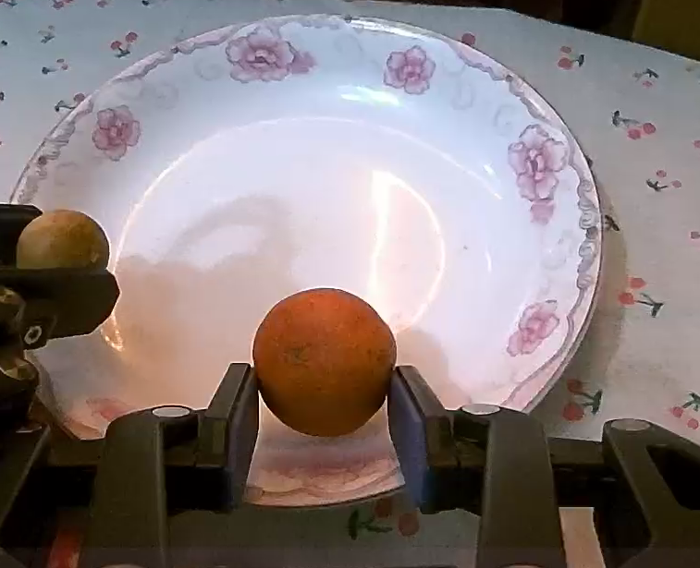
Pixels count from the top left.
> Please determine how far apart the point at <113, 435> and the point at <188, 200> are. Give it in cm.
Around 15.1 cm, point to point.
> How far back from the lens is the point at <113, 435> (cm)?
9.0 cm or so.
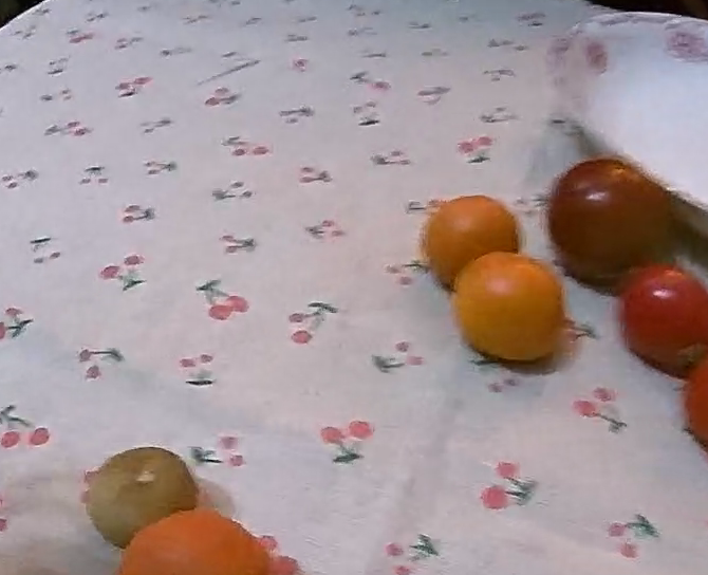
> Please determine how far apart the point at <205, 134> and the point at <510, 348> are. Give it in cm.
Around 16.0 cm, point to point.
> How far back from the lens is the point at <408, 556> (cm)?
18.1 cm or so.
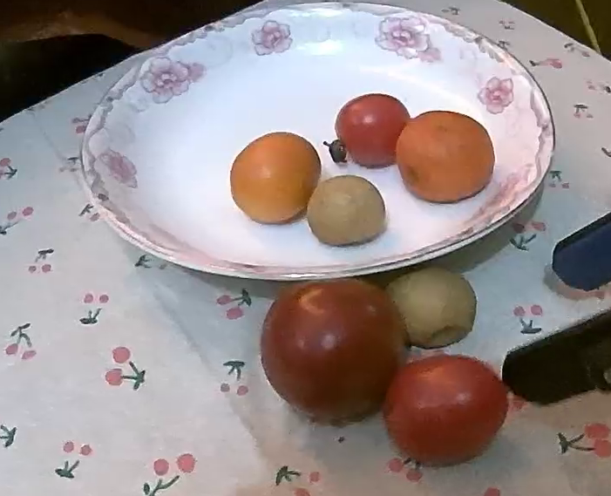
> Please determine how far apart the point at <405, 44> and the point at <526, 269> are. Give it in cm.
Around 13.2 cm, point to point.
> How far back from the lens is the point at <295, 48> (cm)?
31.1 cm or so.
